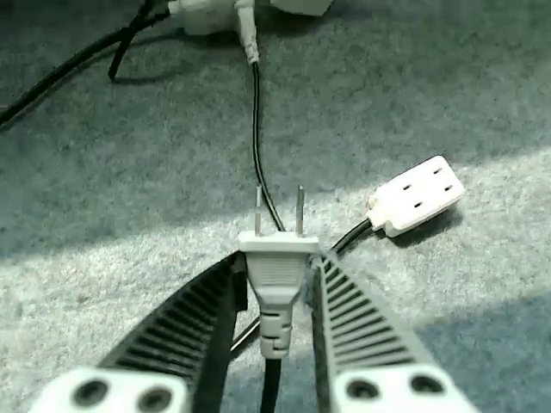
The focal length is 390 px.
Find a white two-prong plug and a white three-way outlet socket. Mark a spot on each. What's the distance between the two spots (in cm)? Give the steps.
White two-prong plug: pixel (276, 263), depth: about 11.9 cm
White three-way outlet socket: pixel (416, 195), depth: about 22.9 cm
Gap across the image: about 8.6 cm
Depth gap = 22.9 - 11.9 = 11.0 cm
Total distance = sqrt(gap across the image^2 + depth gap^2) = sqrt(8.6^2 + 11.0^2) = 14.0 cm
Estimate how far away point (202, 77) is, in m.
0.261
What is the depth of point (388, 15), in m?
0.299
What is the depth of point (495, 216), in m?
0.251
